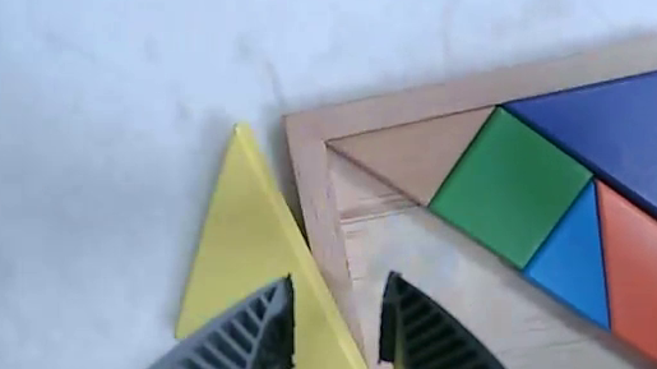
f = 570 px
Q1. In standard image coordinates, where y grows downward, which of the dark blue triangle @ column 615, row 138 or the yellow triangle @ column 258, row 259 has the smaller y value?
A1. the dark blue triangle

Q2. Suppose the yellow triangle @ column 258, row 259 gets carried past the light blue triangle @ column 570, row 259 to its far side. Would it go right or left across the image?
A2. right

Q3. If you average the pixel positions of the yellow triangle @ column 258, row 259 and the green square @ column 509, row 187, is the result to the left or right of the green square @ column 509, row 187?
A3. left

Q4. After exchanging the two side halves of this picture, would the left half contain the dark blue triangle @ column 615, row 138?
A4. yes

